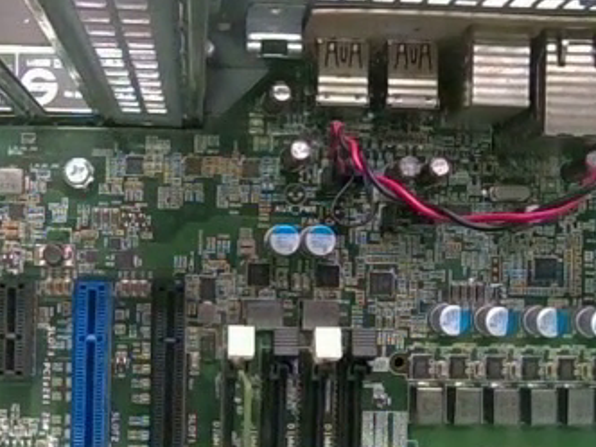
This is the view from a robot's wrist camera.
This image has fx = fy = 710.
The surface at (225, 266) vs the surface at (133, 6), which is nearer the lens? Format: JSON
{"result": "surface at (133, 6)"}

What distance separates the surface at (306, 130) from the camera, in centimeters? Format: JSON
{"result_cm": 19.9}

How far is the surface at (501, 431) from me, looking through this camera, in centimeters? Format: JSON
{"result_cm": 20.0}

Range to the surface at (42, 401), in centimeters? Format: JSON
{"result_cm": 18.2}

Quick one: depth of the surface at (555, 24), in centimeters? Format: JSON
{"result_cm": 17.5}

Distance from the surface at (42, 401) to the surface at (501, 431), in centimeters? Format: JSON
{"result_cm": 12.7}

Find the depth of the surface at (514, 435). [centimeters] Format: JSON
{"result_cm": 20.0}

